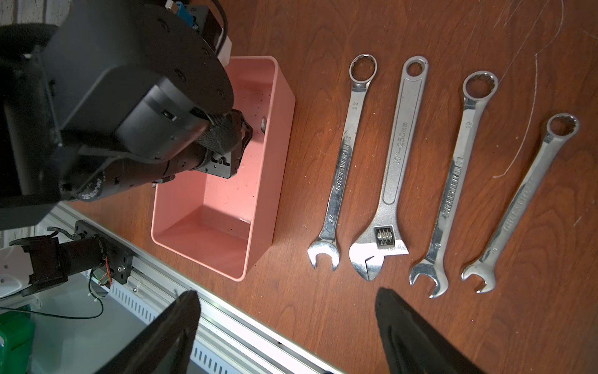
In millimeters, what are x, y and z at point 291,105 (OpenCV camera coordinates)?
(-1, -98, 276)

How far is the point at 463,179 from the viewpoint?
0.22 metres

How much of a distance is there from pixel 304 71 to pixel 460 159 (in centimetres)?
20.9

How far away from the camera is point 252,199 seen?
320 mm

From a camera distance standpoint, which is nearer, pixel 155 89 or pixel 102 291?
pixel 155 89

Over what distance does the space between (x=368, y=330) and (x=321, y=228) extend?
13.4 cm

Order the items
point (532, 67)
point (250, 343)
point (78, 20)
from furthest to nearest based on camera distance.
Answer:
point (250, 343) → point (532, 67) → point (78, 20)

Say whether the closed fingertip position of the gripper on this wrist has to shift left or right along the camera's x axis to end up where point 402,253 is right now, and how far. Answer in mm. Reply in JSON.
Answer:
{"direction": "right", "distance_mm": 128}

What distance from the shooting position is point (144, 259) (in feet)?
1.39

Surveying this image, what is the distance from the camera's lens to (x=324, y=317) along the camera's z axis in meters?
0.29

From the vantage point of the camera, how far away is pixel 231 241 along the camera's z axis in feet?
1.07

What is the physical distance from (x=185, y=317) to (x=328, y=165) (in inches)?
9.02

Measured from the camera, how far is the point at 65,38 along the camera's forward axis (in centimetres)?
8.5

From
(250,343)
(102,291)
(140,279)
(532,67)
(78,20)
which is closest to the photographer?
(78,20)

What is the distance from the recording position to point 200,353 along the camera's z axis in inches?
14.97

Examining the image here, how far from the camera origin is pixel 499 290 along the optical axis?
22.1 centimetres

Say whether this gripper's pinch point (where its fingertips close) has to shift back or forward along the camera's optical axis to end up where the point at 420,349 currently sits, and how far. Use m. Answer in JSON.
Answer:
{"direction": "back", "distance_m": 0.024}

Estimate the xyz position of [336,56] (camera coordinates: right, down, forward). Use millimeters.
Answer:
(56, -155, 269)

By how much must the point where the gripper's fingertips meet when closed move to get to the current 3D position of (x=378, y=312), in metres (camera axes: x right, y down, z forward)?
(0.041, 0.007, 0.008)

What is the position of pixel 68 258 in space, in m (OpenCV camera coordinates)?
(-0.435, 0.132, 0.405)

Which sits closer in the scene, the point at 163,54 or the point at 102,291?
the point at 163,54

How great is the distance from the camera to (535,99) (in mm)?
205

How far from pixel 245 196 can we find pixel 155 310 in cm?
31.0

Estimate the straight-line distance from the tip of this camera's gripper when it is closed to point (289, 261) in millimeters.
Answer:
218

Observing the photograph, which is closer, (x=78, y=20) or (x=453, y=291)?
(x=78, y=20)

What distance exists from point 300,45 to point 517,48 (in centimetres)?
23.2

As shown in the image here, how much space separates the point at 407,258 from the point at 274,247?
0.18 metres
